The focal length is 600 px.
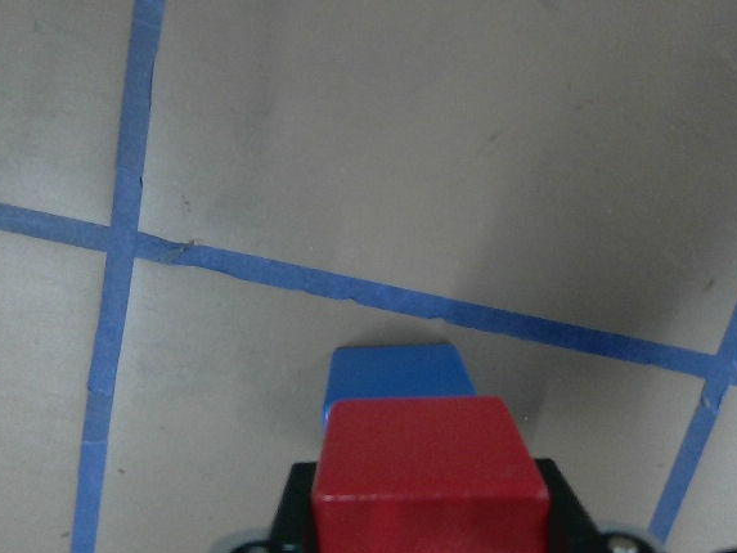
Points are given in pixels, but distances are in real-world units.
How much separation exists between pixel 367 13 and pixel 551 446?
179mm

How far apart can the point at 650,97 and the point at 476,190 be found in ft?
0.223

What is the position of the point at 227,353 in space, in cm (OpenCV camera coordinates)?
(-5.4, 2.9, 23.0)

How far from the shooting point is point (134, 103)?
0.207 metres

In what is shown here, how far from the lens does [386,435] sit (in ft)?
0.489

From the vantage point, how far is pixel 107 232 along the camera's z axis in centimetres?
21.8

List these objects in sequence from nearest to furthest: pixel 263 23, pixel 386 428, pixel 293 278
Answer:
pixel 386 428
pixel 263 23
pixel 293 278

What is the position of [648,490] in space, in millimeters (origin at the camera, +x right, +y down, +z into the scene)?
(117, 89, 247)

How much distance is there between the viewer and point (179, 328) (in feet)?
0.747

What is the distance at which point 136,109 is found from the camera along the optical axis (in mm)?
208

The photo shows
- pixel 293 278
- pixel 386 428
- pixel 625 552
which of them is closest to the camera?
pixel 625 552

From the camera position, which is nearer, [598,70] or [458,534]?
[458,534]

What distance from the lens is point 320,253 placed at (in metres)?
0.221

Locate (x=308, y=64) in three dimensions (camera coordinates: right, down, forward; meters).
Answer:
(-0.021, -0.072, 0.204)

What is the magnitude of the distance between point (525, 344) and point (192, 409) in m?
0.133

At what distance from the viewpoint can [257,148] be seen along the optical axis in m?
0.211

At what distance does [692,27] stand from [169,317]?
0.697ft

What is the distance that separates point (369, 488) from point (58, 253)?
156 millimetres

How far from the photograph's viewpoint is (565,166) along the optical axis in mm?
213

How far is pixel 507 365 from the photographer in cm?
23.2

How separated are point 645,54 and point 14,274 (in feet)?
0.784

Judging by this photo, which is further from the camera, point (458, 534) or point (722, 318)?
point (722, 318)
